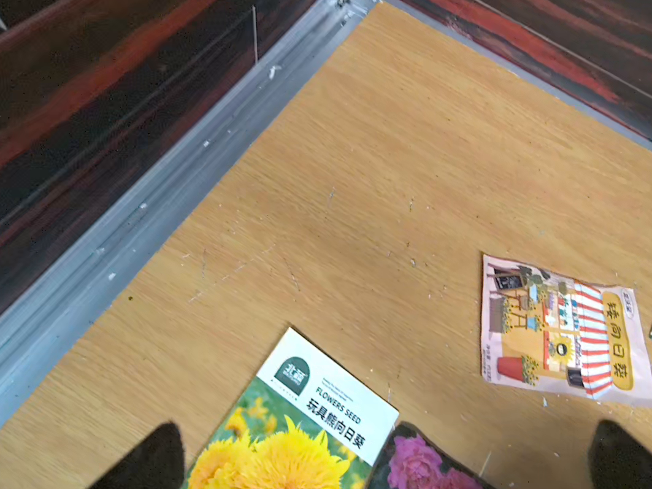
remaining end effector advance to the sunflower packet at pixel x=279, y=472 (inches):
5.1
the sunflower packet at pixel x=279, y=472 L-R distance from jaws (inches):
left 2.9
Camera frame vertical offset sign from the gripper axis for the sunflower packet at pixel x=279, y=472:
down
